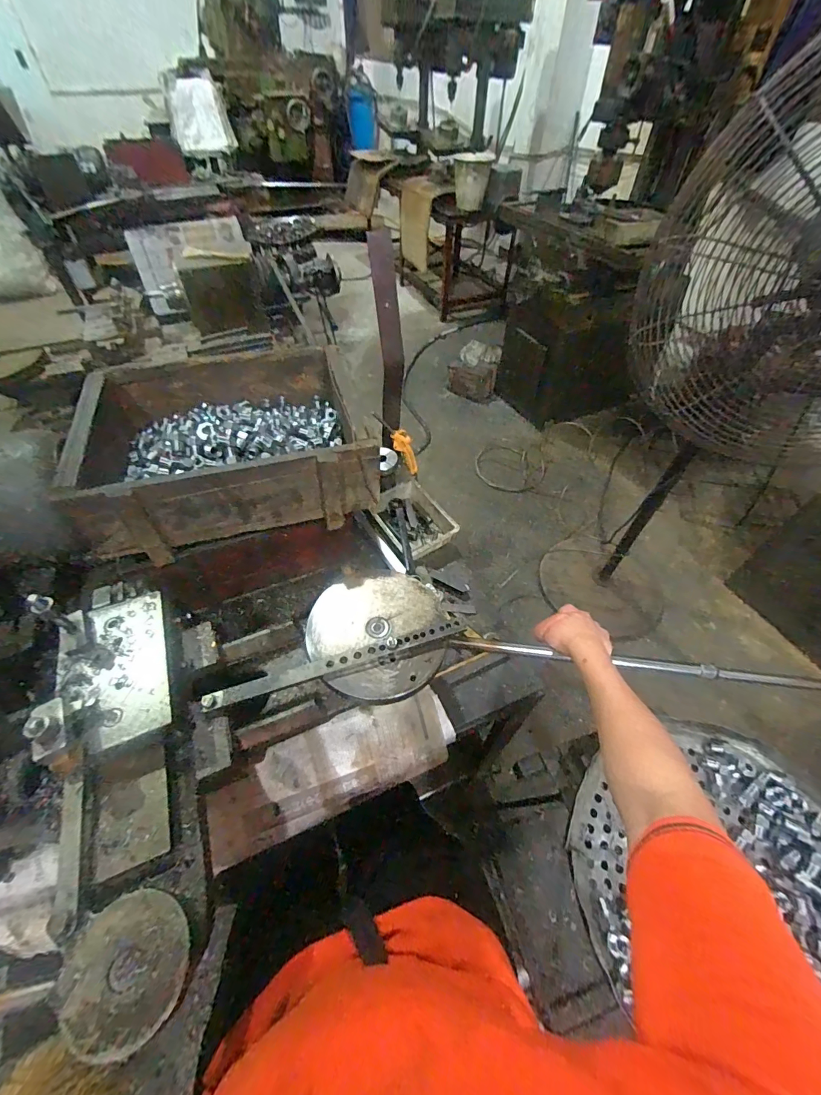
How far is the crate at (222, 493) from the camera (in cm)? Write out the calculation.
Endpoints: (53, 478), (377, 445)
Physical span ≈ 51.6 cm
Span in the image = √((377 - 53)² + (478 - 445)²) = 326 px
Focal length ≈ 420 px
Distance = focal length · physical span / span in the image = 420 · 51.6 / 326 = 66.5 cm
